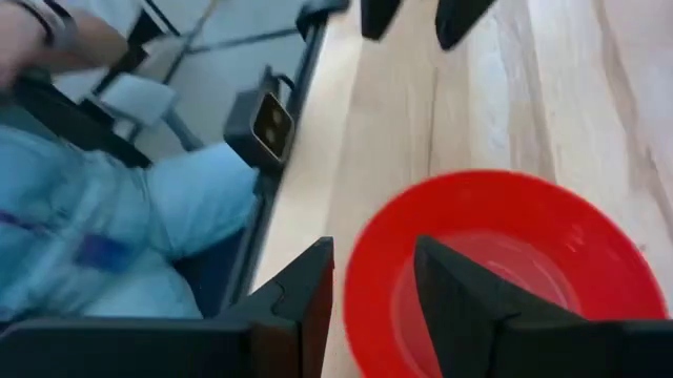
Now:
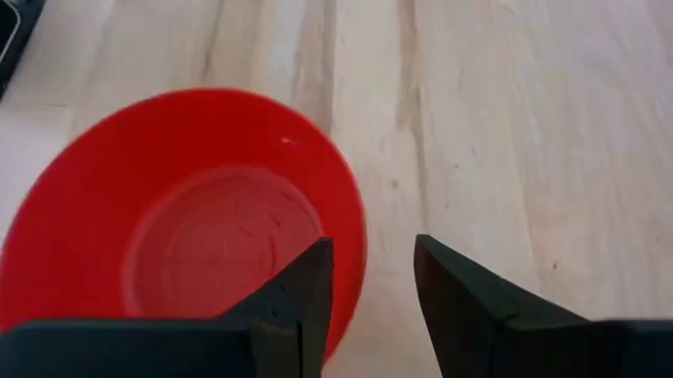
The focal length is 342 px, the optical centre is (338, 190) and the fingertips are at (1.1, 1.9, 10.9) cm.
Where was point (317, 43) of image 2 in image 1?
[527, 119]
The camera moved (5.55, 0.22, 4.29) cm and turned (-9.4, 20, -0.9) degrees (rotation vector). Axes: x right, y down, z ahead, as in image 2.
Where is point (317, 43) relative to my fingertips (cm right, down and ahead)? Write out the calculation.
In image 1: (527, 119)
Lens distortion: small
Corrected for the turn = (527, 119) rotated by (9.4, -20, 0.9) degrees = (398, 72)
Shift in x = 398 - 317 = 81 px
Pixels from centre = 398 - 338 = 60 px
Depth = (focal length * move right - pixels from centre * move ahead) / shift = (342 * 5.55 - 60 * 4.29) / 81 = (1898.1 - 257.4) / 81 = 1640.7 / 81 = 20.3 cm
Right of the camera = (x - centre x) * depth / focal length = (317 - 338) * 20.3 / 342 = -1.2 cm
Down from the camera = (y - centre y) * depth / focal length = (43 - 190) * 20.3 / 342 = -8.7 cm
From the fingertips = (right, down, depth) - fingertips = (-1.2, -8.7, 20.3) - (1.1, 1.9, 10.9) = (-2.3, -10.6, 9.4) cm
Would closing now pinch that exact spot? no
